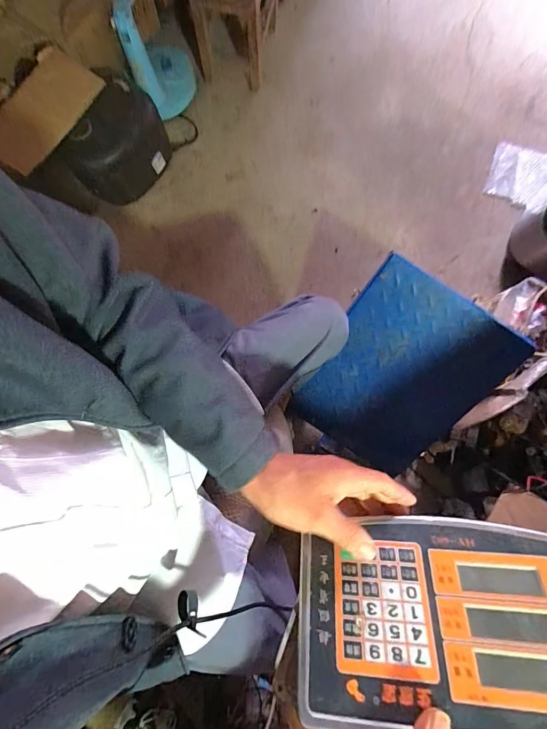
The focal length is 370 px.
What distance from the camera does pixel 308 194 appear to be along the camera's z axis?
3.605 feet

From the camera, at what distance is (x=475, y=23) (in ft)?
4.056

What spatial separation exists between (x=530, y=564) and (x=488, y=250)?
1.013 meters

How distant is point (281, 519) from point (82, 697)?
177 millimetres

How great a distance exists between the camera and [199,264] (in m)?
1.075

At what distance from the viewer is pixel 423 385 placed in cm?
82.7

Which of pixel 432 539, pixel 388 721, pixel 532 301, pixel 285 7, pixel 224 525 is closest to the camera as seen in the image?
pixel 388 721

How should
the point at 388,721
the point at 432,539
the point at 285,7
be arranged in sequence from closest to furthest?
the point at 388,721 → the point at 432,539 → the point at 285,7

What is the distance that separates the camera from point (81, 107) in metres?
0.852

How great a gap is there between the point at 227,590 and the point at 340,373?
0.510 m

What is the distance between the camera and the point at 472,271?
1.078 m

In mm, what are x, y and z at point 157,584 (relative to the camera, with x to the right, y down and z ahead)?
(-128, 242, 411)

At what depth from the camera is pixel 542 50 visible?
1249mm

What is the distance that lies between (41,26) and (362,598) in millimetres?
1174

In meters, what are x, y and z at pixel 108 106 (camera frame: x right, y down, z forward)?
(-0.395, -0.618, 0.855)

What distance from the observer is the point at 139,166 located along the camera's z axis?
0.938 metres

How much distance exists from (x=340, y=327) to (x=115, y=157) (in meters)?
0.764

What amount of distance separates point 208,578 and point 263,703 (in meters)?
0.613

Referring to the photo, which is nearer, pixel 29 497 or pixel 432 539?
pixel 29 497

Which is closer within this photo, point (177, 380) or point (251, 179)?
point (177, 380)

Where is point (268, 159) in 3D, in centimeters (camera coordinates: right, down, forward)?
(-1.7, -64.4, 112.8)

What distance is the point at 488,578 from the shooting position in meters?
0.318

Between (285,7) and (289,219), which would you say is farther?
(285,7)
